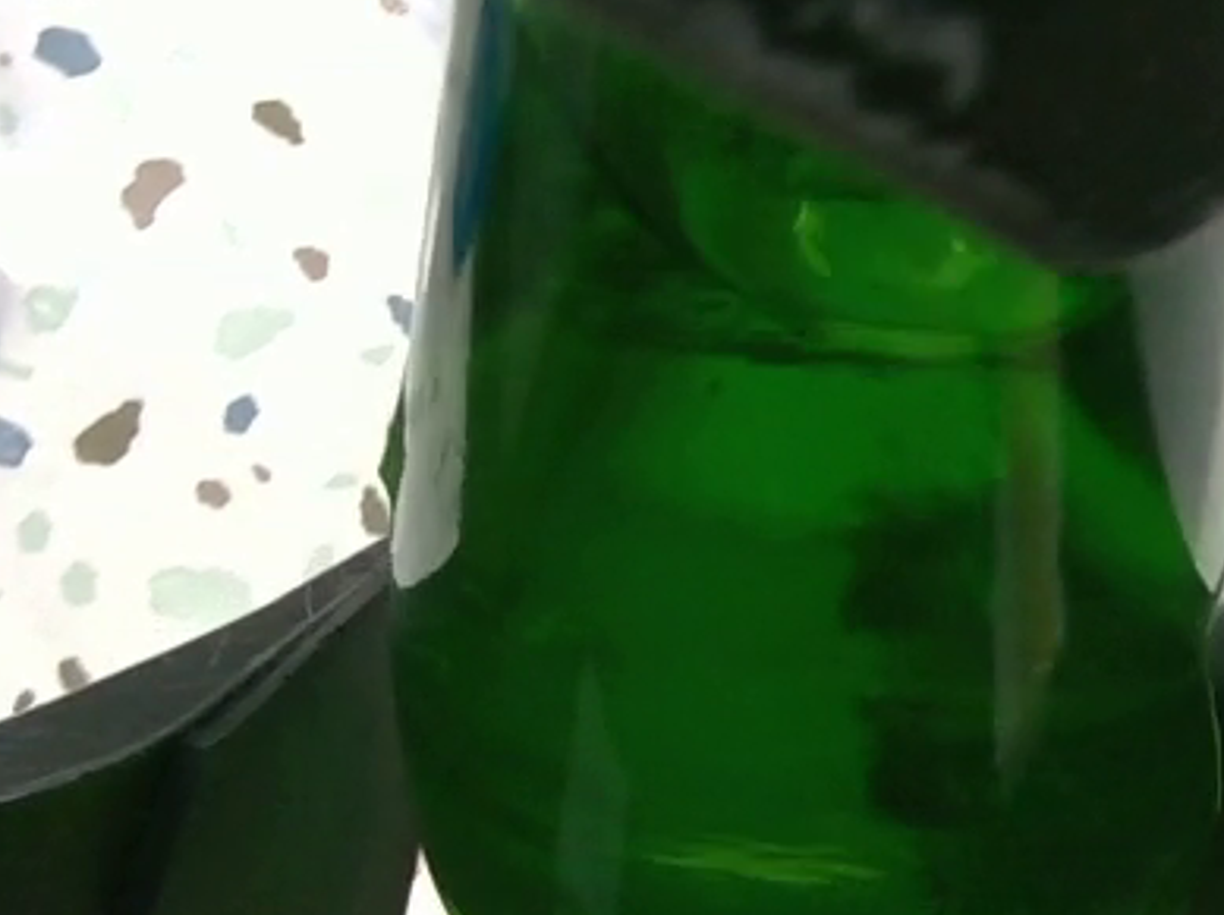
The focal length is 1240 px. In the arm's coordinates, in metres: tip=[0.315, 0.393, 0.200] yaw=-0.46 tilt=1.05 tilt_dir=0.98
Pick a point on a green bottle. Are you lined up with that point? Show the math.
Green bottle: pixel (829, 589)
Going straight down, the gripper lands at: (768, 544)
Offset right in the picture ≈ -0.012 m (measured in the arm's xy plane; from this camera angle, the point appears right of the landing spot)
Offset up in the picture ≈ -0.005 m
Picture right, in the arm's axes = (cos(yaw), sin(yaw)) = (cos(-0.46), sin(-0.46)) = (0.896, -0.444)
Picture up, in the arm's axes = (-sin(yaw), cos(yaw)) = (0.444, 0.896)
Move = offset right × picture right + offset up × picture up = -0.012 × (0.896, -0.444) + (-0.005) × (0.444, 0.896) = (-0.013, 0.001) m
Goal = tip + move = (0.315, 0.393) + (-0.013, 0.001) = (0.302, 0.394) m
Length of the move = √((-0.013)² + 0.001²) = 0.013 m
Lined up (within 0.02 m)? 0.013 < 0.02, so yes
